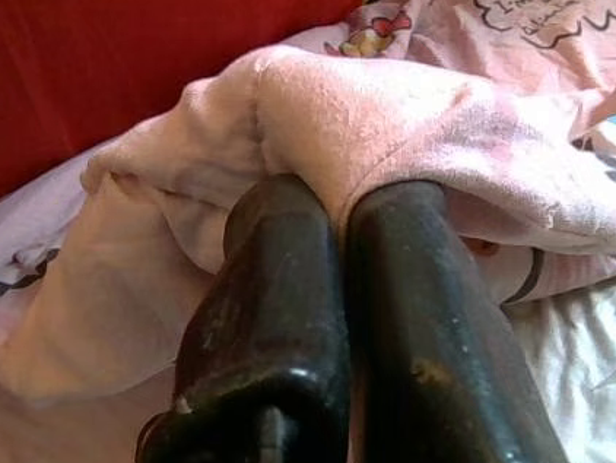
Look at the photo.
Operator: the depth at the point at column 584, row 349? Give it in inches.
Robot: approximately 14.2 inches
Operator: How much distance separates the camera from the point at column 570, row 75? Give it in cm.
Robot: approximately 53.0 centimeters
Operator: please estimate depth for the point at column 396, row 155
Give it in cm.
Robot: approximately 8.2 centimeters
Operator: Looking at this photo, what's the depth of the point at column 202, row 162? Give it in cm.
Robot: approximately 11.5 centimeters
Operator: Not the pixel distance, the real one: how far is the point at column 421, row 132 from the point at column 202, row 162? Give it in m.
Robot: approximately 0.047 meters
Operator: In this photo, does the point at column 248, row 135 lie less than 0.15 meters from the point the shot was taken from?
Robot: yes
